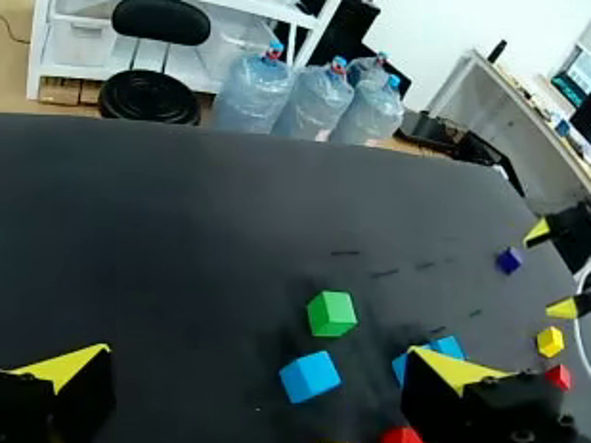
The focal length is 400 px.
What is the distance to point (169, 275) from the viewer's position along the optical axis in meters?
0.316

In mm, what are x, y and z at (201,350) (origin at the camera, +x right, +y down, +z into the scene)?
(-69, 99, 289)

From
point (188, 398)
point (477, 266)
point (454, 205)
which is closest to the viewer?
point (188, 398)

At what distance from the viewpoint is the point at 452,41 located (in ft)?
8.094

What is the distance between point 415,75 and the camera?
2.653 metres

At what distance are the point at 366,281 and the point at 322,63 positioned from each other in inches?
67.19

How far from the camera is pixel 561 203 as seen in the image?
8.946ft

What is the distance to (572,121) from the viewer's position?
2.406 m

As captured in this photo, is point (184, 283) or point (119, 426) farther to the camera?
point (184, 283)

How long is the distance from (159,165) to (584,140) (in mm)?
3072

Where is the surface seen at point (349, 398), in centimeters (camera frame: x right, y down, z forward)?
(4.8, 15.2, 32.2)

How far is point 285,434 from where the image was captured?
0.902 feet

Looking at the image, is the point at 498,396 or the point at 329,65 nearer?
the point at 498,396

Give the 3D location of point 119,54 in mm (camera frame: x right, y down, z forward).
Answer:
(-705, -681, 1422)

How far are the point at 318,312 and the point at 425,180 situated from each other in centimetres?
38.8

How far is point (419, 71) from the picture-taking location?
2631 millimetres

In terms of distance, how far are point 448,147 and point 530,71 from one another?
1264mm

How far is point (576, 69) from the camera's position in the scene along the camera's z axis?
272.6 centimetres

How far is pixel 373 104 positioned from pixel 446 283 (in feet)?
4.776

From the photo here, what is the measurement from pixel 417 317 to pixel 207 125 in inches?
56.51

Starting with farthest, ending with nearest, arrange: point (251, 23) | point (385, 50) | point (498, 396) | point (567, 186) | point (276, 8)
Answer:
point (567, 186) → point (385, 50) → point (251, 23) → point (276, 8) → point (498, 396)

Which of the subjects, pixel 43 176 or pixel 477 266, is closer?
pixel 43 176

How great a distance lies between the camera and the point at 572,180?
2.610 meters
